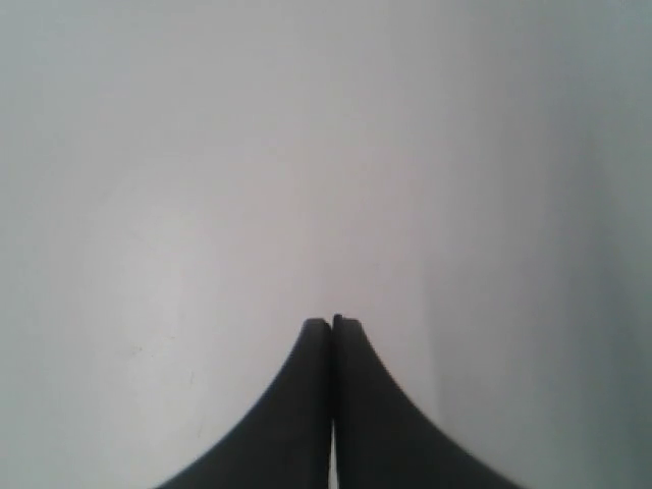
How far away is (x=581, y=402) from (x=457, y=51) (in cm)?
19.6

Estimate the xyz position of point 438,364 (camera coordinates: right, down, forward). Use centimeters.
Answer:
(5.7, 7.1, 25.0)

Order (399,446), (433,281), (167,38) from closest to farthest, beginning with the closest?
(399,446) → (433,281) → (167,38)

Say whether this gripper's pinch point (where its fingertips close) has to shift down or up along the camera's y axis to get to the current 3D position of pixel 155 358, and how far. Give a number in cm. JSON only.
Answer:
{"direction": "down", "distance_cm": 3.7}

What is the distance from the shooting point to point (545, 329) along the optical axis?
0.253m

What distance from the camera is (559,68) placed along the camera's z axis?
0.286m

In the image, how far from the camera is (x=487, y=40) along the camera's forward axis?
0.951ft

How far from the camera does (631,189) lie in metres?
0.269

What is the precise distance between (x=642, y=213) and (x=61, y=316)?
1.006 ft

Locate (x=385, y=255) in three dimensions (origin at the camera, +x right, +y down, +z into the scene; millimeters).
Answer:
(32, 18, 264)

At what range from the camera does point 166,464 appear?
24.2 cm

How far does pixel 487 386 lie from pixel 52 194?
249mm

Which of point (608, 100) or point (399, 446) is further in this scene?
point (608, 100)

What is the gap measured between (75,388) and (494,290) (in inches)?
8.51

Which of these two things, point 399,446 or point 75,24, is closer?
point 399,446

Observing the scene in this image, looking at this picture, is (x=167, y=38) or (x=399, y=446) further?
(x=167, y=38)

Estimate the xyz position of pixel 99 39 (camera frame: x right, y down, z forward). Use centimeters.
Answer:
(-13.1, -10.7, 29.6)

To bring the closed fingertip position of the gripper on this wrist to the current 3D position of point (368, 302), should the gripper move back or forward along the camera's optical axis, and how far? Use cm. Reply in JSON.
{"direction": "forward", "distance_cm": 13.9}

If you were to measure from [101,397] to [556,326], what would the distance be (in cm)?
22.9

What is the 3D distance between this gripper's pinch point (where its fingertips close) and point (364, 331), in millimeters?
137

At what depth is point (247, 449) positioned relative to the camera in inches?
2.64

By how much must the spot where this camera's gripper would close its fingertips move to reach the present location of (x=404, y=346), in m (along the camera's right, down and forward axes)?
(0.039, 0.031, 0.133)

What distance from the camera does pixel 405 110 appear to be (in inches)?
11.10

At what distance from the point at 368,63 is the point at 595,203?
0.145 meters

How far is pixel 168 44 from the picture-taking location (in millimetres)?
294

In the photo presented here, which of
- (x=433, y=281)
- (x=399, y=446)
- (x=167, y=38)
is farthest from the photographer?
(x=167, y=38)

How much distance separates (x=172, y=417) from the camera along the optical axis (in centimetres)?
24.7
